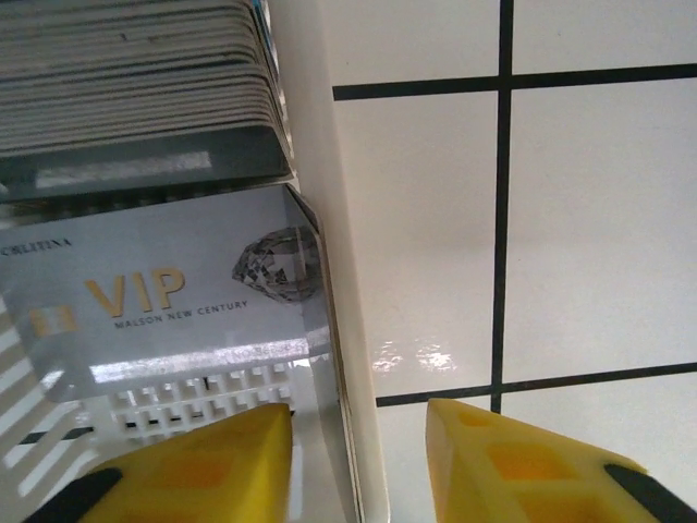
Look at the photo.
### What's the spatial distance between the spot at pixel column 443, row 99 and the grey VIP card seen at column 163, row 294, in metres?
~0.099 metres

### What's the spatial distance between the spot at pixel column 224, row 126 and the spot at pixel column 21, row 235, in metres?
~0.086 metres

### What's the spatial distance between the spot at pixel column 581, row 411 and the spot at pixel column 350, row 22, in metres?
~0.152 metres

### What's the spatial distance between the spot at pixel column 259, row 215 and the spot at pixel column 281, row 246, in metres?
~0.011 metres

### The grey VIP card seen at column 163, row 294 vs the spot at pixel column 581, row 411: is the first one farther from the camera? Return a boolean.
false

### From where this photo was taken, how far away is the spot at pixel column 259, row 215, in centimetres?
~12.0 centimetres

